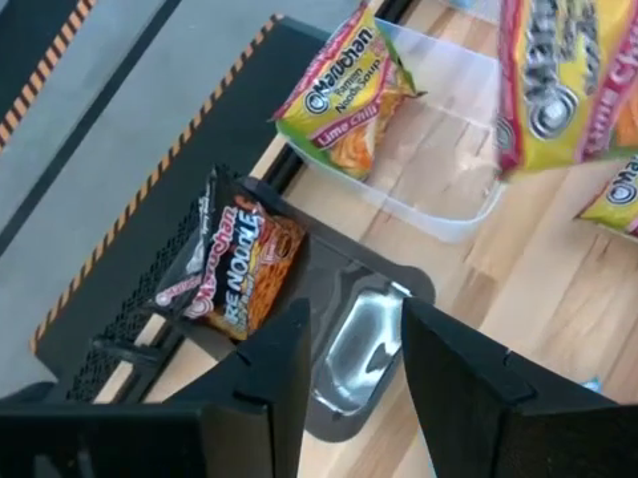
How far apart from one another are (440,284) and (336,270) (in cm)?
9.5

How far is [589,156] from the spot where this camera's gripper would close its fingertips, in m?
0.160

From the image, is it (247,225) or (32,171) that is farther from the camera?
(32,171)

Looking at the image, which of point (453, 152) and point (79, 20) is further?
point (79, 20)

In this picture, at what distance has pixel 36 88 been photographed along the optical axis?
68.91 inches

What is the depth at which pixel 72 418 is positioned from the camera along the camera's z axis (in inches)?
1.36

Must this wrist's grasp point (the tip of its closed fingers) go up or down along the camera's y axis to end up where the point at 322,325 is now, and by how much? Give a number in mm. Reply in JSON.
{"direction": "down", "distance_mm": 60}

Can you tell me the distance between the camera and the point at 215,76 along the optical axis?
156.6cm

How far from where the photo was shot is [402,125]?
1.443 ft

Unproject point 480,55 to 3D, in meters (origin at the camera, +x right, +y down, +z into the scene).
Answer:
(0.166, -0.189, 0.443)

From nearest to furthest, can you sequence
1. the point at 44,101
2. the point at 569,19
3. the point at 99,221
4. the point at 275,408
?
the point at 275,408 < the point at 569,19 < the point at 99,221 < the point at 44,101

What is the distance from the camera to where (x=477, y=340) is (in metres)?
0.080

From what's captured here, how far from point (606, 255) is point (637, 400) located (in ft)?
0.376

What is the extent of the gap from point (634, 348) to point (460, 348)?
349 millimetres

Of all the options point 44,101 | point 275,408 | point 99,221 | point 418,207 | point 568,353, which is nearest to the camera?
point 275,408

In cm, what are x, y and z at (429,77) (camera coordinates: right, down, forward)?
(11.5, -16.8, 45.0)

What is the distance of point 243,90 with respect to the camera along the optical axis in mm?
1493

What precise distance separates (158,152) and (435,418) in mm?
1600

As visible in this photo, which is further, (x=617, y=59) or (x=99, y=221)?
(x=99, y=221)

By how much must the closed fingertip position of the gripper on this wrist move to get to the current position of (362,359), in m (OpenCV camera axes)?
(0.029, 0.086, 0.270)

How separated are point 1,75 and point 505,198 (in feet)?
7.179

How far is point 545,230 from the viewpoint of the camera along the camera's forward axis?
0.379 metres

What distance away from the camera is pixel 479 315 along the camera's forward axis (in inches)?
14.58

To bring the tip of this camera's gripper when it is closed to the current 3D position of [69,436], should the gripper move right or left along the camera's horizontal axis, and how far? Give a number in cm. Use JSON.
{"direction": "left", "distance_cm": 3.0}

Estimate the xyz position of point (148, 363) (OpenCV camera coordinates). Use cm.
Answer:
(-16.1, 11.7, 40.2)

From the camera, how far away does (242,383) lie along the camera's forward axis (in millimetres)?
63

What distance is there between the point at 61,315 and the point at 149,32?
3.717ft
